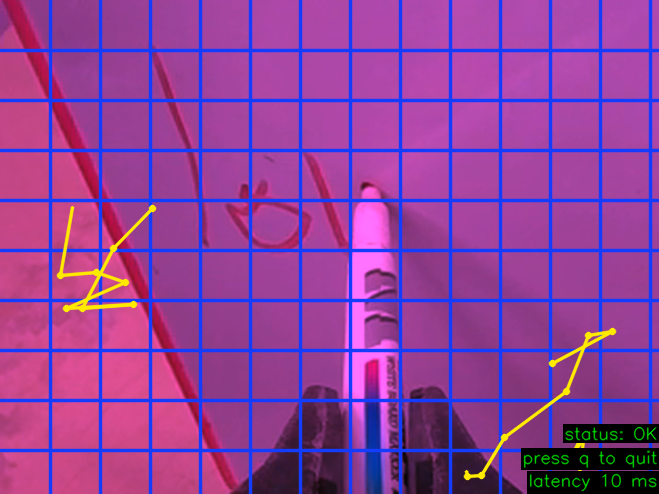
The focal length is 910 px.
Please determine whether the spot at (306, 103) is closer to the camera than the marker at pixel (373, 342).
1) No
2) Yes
1
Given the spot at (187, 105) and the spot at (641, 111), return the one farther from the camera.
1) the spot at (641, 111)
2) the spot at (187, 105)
2
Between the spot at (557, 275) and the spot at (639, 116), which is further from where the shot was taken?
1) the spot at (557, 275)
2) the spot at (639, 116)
1
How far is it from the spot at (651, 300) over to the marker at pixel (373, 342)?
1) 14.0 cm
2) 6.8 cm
2
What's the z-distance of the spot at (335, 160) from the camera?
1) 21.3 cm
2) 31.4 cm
1
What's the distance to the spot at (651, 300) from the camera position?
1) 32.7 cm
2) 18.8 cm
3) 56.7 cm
2
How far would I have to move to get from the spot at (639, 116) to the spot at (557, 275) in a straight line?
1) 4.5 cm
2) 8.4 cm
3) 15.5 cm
1
